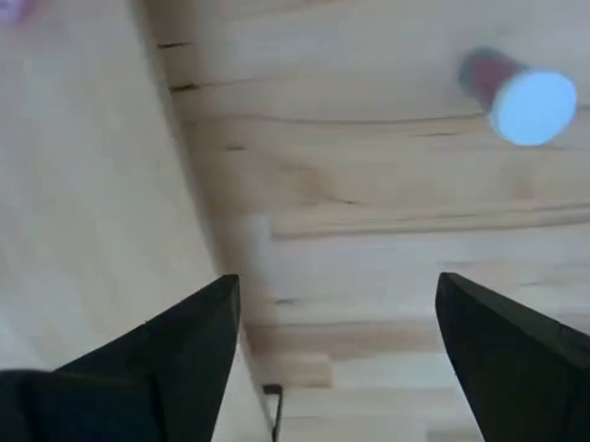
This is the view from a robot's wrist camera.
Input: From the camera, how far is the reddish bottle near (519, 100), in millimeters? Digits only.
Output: 135
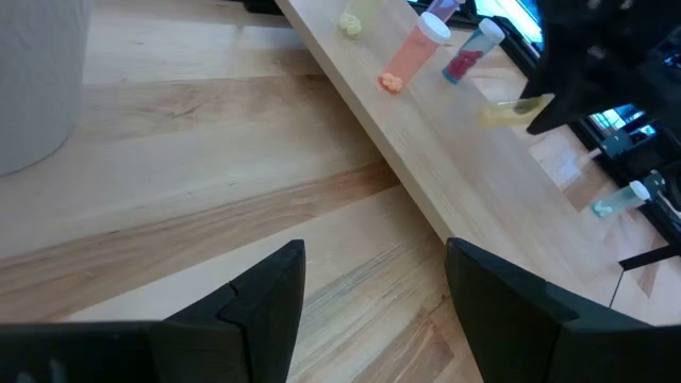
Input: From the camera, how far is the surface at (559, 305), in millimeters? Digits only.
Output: 63
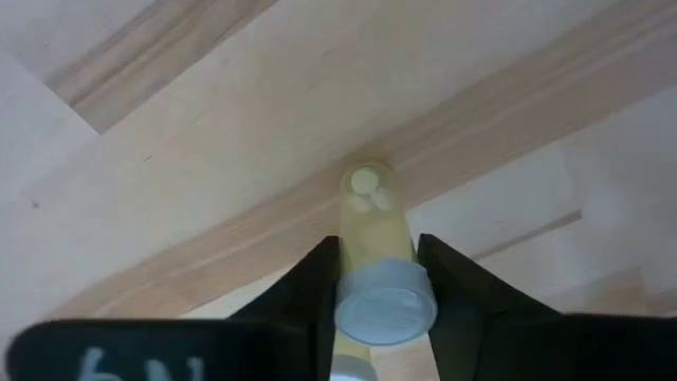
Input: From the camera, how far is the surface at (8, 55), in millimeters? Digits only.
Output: 104
